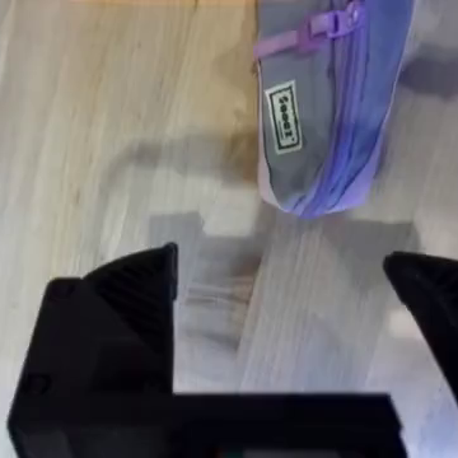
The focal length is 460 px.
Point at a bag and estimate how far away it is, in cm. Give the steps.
Location: (333, 103)
Endpoints: (258, 109), (391, 109)
Size in pixels = 391 - 258 = 133 px
Real size ≈ 7.6 cm
Depth = focal length * real size / size in pixels = 460 * 7.6 / 133 = 26.3 cm
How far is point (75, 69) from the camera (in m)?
0.351
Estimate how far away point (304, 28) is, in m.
0.249
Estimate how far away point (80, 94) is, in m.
0.351
